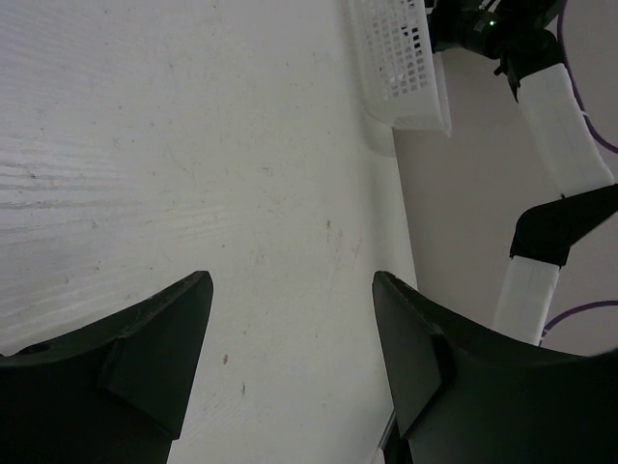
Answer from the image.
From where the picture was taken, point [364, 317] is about 17.8 inches away.
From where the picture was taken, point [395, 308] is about 4.4 inches away.
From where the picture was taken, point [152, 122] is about 7.9 inches away.
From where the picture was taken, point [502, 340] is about 3.1 inches away.
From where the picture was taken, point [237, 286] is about 9.8 inches away.
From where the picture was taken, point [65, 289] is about 5.9 inches away.
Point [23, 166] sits 5.6 inches from the camera.
